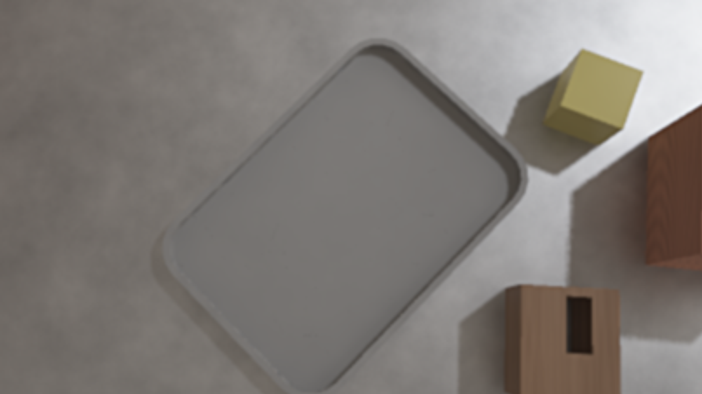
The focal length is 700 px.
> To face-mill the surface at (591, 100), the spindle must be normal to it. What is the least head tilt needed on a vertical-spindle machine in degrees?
0
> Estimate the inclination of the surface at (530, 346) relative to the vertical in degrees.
89
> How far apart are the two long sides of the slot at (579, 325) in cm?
1.5
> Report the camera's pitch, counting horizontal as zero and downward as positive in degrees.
79
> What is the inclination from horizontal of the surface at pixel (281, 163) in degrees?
0
